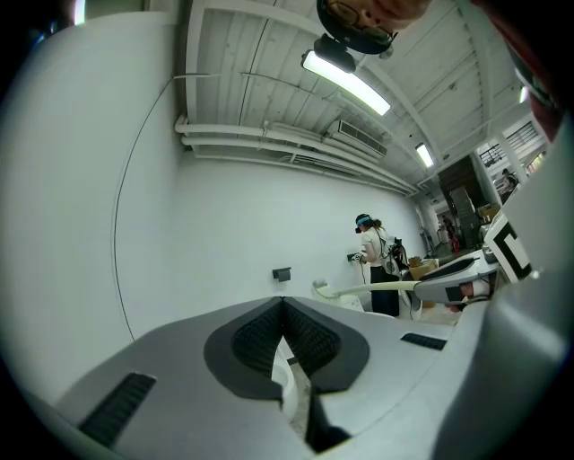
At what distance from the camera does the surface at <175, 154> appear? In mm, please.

1162 millimeters, roughly.

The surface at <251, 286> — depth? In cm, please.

Its depth is about 125.3 centimeters.

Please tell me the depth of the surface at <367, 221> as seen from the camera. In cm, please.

It's 146.7 centimeters away.

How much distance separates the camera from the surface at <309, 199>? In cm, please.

The surface at <309, 199> sits about 189.9 centimeters away.

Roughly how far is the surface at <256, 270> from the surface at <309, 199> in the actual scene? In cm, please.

It comes to 120.5 centimeters.

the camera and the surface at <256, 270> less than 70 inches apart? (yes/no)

yes

